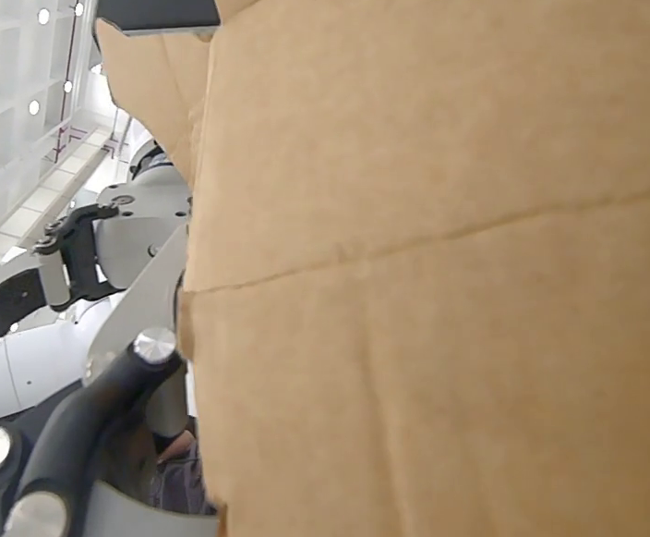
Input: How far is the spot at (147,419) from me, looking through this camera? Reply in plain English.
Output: Measured from the camera, the spot at (147,419) is 3.1 inches away.
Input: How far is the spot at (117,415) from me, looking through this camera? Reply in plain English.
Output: Measured from the camera, the spot at (117,415) is 2.8 inches away.
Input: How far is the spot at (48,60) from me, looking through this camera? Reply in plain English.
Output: Measured from the camera, the spot at (48,60) is 211.6 inches away.
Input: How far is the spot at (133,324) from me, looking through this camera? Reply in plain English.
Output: Measured from the camera, the spot at (133,324) is 3.4 inches away.
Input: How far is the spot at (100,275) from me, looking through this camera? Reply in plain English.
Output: Measured from the camera, the spot at (100,275) is 7.8 inches away.
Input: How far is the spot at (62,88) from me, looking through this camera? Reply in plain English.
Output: Measured from the camera, the spot at (62,88) is 233.9 inches away.
